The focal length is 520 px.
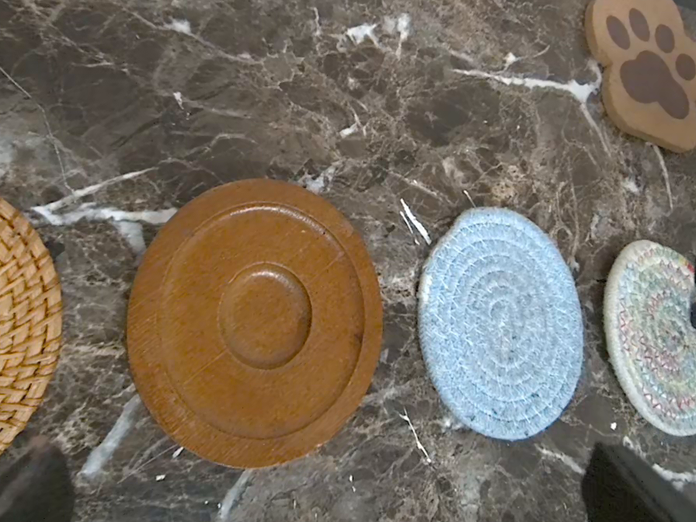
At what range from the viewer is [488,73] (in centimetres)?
30.8

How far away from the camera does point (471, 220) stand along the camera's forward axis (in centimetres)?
28.1

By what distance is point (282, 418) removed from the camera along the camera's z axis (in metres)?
0.224

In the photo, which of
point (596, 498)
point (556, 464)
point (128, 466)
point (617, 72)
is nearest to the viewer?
point (596, 498)

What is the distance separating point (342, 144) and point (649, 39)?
0.270 meters

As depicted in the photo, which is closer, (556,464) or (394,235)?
(394,235)

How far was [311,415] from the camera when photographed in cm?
22.8

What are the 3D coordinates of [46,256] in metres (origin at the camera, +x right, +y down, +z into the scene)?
(-0.114, -0.003, 0.195)

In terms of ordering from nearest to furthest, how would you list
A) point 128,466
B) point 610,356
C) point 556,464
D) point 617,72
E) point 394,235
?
point 128,466
point 394,235
point 556,464
point 610,356
point 617,72

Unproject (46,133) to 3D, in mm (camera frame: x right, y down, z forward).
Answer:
(-122, -48, 202)

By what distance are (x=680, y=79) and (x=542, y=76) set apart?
0.135m

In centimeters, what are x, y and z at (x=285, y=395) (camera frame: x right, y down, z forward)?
(-2.6, 5.0, 22.5)

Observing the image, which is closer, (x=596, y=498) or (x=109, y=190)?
(x=596, y=498)

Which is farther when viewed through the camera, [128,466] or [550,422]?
[550,422]

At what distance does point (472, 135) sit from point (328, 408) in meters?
0.162

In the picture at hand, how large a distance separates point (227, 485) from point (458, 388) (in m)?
0.113

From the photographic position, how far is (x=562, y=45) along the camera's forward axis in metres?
0.339

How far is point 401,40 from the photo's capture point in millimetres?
283

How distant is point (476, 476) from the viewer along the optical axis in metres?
0.271

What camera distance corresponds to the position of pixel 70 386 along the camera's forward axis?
0.199 m

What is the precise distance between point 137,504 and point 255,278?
0.088 meters

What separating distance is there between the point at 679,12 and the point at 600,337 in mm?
271

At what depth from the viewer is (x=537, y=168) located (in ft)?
1.032
